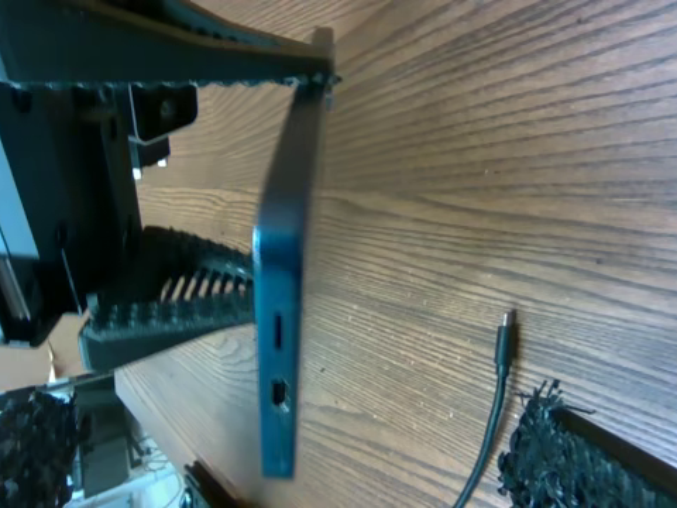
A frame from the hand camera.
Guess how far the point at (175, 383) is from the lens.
~648 millimeters

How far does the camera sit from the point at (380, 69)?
~301 millimeters

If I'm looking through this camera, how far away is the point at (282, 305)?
~74 millimeters

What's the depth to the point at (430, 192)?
~282 millimeters

